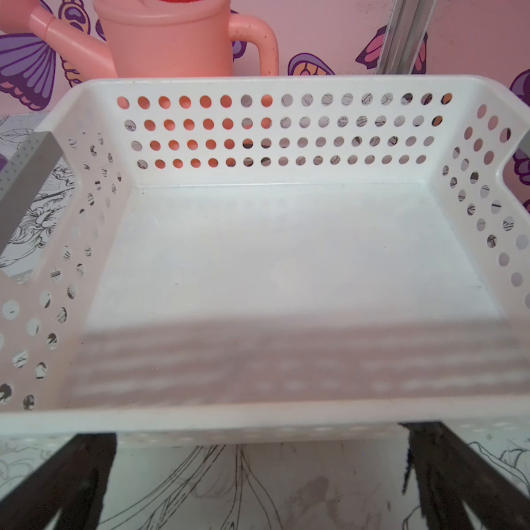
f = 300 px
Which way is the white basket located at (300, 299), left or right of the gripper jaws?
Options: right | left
right
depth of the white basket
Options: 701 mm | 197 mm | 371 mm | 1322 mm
197 mm
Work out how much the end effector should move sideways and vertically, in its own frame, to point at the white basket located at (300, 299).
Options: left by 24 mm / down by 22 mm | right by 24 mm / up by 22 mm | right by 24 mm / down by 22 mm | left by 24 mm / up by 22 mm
right by 24 mm / down by 22 mm
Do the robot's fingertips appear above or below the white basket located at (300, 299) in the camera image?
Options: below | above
below
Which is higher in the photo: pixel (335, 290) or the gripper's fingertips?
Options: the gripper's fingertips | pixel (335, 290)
pixel (335, 290)
